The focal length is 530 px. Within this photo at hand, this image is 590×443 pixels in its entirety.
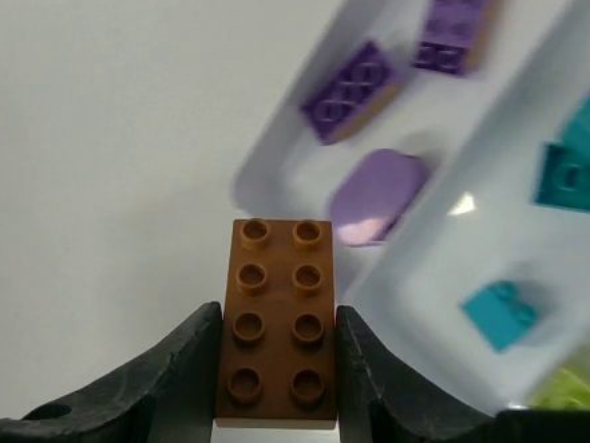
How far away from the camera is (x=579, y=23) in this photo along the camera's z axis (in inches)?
10.60

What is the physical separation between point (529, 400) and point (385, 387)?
220mm

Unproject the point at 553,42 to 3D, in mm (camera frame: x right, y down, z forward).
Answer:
(134, -93, 276)

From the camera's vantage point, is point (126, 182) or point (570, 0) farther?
point (126, 182)

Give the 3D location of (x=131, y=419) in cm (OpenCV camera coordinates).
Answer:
(-2.3, 2.8, 7.1)

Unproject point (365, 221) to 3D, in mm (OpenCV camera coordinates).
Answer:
(40, 0, 299)

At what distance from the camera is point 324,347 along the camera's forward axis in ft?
0.455

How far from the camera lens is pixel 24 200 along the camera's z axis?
557 mm

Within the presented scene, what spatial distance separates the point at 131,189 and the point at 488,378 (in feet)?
1.070

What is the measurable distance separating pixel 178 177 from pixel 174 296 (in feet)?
0.320

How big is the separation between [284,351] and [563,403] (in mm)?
185

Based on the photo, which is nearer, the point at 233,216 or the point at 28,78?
the point at 233,216

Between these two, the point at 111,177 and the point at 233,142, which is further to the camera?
the point at 111,177

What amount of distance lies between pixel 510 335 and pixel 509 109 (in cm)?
12.2

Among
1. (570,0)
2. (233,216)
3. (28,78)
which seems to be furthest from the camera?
(28,78)

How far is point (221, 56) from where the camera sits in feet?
1.331

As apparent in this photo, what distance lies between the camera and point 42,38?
1.776 ft

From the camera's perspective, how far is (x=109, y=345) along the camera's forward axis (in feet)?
1.570

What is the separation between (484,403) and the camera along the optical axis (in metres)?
0.288

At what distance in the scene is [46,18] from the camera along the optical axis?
1.761 ft

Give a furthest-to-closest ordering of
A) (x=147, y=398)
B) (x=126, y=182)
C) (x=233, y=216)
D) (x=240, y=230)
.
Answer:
(x=126, y=182) → (x=233, y=216) → (x=240, y=230) → (x=147, y=398)

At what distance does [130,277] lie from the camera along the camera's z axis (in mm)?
462

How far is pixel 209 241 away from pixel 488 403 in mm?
231
